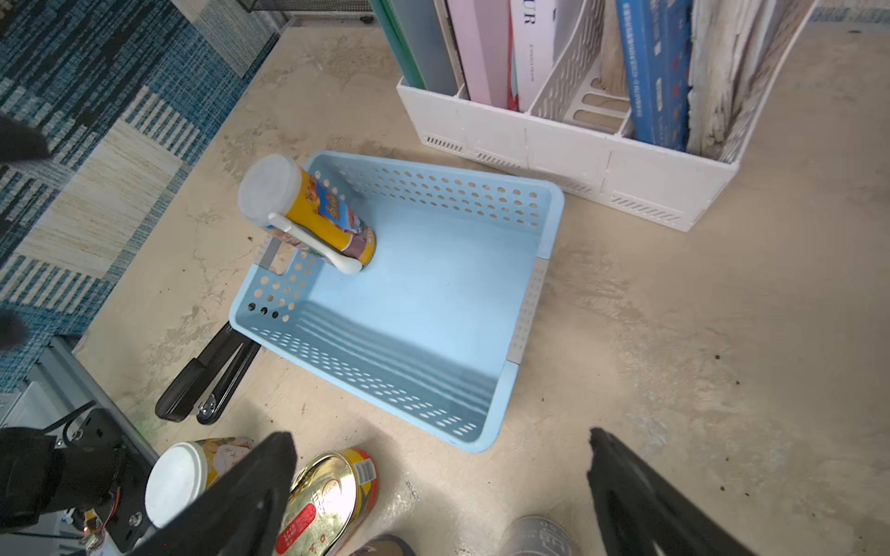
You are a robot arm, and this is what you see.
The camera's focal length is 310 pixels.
Relative to my fingers, the yellow-labelled white-lidded can at (308, 212) is on my left.
In end-effector coordinates, the vertical delta from the gripper's pointing axis to the yellow-labelled white-lidded can at (308, 212) is 0.4 centimetres up.
